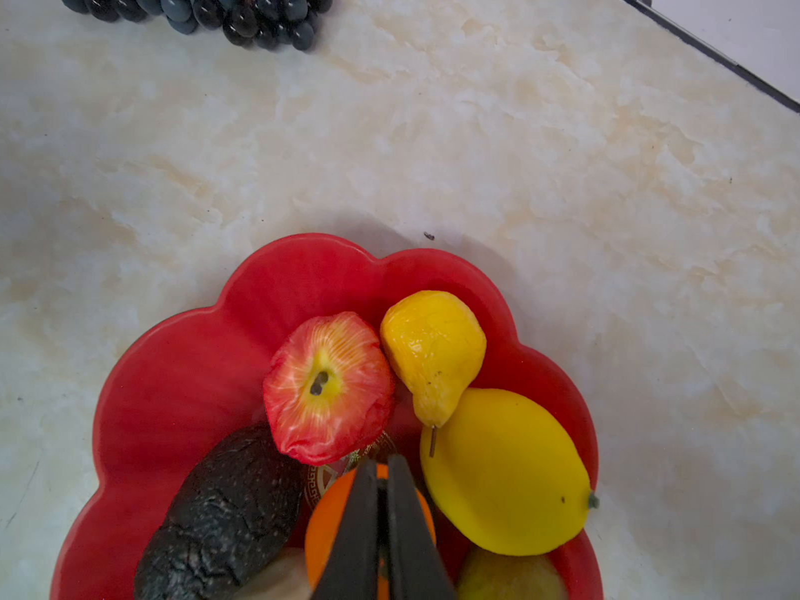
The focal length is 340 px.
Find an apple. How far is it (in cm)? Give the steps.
Position in the image: (330, 382)
Edge pixels: (266, 412), (388, 364)
Apparent span = sqrt((388 - 266)^2 + (412 - 364)^2) = 131 px
Physical span ≈ 6.0 cm
Depth = focal length * physical span / apparent span = 340 * 6.0 / 131 = 15.6 cm
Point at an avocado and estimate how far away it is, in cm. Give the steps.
Position in the image: (227, 528)
Edge pixels: (175, 496), (277, 554)
Apparent span = sqrt((277 - 175)^2 + (554 - 496)^2) = 117 px
Physical span ≈ 5.0 cm
Depth = focal length * physical span / apparent span = 340 * 5.0 / 117 = 14.5 cm
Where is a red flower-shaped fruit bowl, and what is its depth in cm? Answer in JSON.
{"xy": [180, 394], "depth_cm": 17.7}
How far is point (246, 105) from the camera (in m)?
0.25
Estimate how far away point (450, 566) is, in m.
0.17
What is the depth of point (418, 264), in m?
0.19
